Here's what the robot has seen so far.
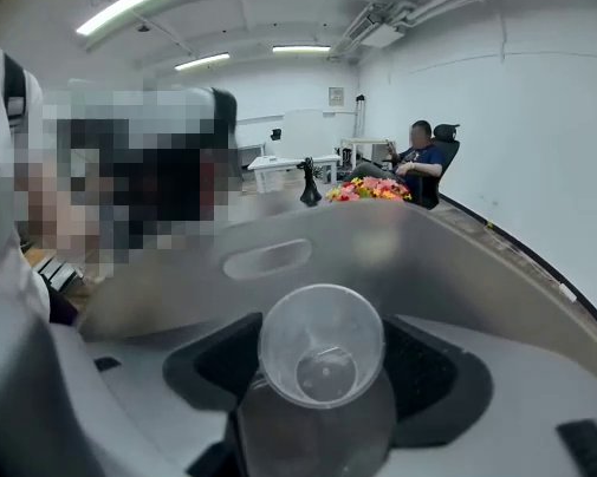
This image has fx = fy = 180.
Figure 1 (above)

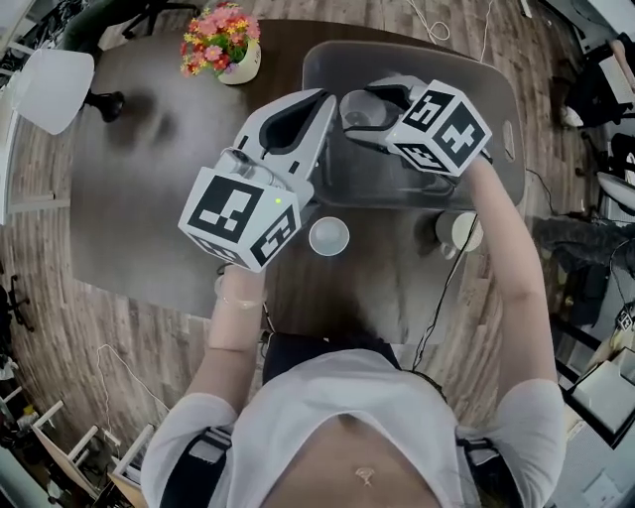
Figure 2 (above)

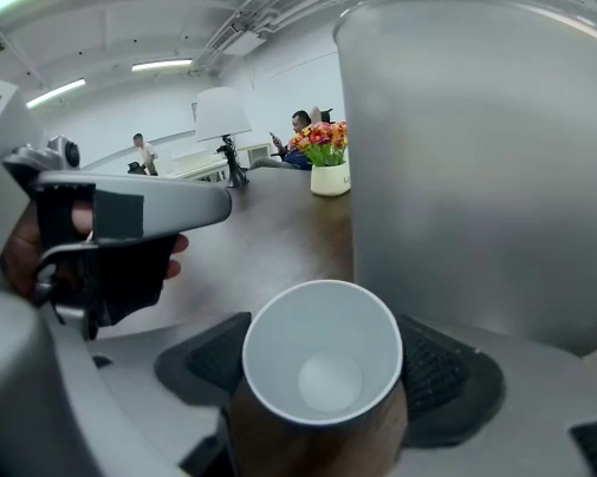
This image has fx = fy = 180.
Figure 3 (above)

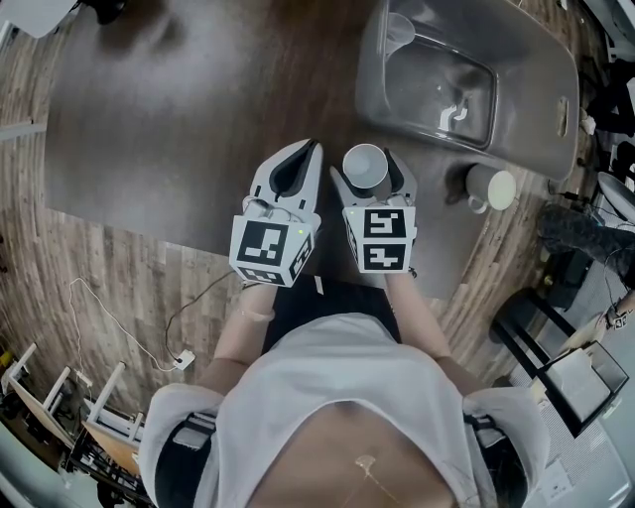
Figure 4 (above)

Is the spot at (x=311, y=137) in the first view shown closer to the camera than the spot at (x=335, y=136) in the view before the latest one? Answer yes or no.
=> No.
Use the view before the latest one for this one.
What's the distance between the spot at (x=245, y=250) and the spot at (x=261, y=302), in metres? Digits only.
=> 0.12
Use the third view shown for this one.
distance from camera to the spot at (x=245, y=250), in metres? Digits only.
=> 0.31
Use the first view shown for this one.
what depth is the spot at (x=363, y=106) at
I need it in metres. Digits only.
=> 4.01
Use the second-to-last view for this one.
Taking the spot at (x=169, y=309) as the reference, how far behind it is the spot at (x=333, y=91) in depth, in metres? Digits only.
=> 1.97
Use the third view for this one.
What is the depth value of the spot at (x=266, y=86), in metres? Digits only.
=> 2.99
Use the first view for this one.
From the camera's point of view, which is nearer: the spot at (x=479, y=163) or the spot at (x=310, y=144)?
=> spot at (x=310, y=144)
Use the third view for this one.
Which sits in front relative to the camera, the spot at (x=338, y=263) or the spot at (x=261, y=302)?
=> spot at (x=261, y=302)
